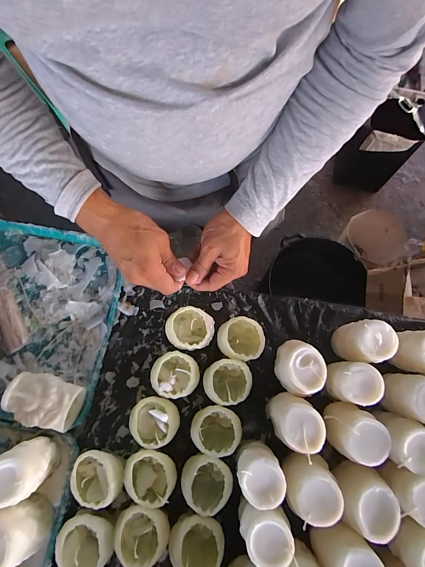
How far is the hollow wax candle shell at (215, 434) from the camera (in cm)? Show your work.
Endpoints: (216, 405), (216, 457)
Real size ~ 8.5 cm
Size in the image = 457 - 405 = 52 px
Focal length ~ 290 px
Depth = focal length * real size / size in the image = 290 * 8.5 / 52 = 47.4 cm
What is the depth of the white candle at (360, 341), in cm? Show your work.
Endpoints: (330, 340), (398, 342)
Real size ~ 11.2 cm
Size in the image = sqrt((398 - 330)**2 + (342 - 340)**2) = 68 px
Depth = focal length * real size / size in the image = 290 * 11.2 / 68 = 47.8 cm
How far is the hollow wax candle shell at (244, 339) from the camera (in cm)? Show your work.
Endpoints: (216, 339), (265, 339)
Real size ~ 8.4 cm
Size in the image = 265 - 216 = 49 px
Depth = focal length * real size / size in the image = 290 * 8.4 / 49 = 49.7 cm
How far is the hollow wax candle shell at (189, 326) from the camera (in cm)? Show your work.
Endpoints: (165, 328), (214, 328)
Real size ~ 8.6 cm
Size in the image = 214 - 165 = 49 px
Depth = focal length * real size / size in the image = 290 * 8.6 / 49 = 50.9 cm
